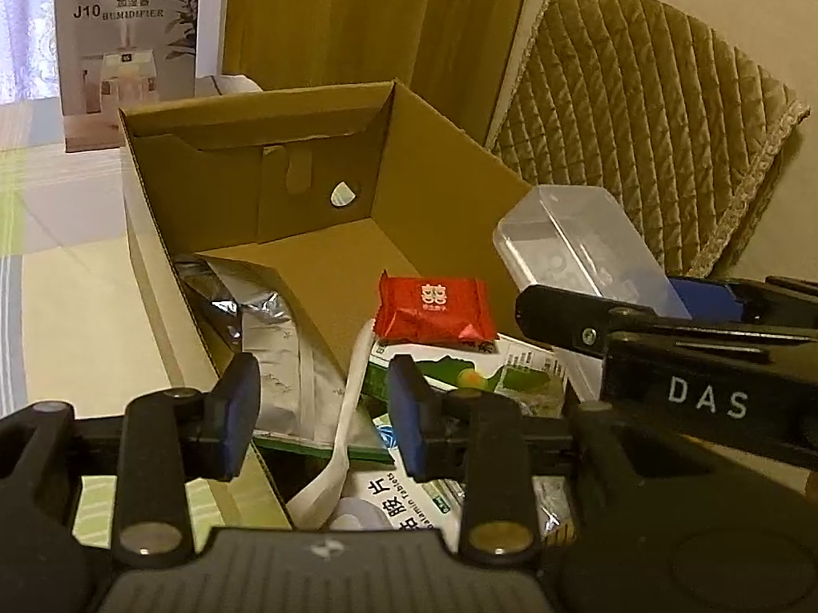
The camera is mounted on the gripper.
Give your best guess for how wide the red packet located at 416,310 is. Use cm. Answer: 3.9 centimetres.
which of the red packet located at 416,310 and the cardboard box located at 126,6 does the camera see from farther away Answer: The cardboard box.
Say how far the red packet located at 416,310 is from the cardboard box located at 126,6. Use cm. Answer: 36.6 centimetres.
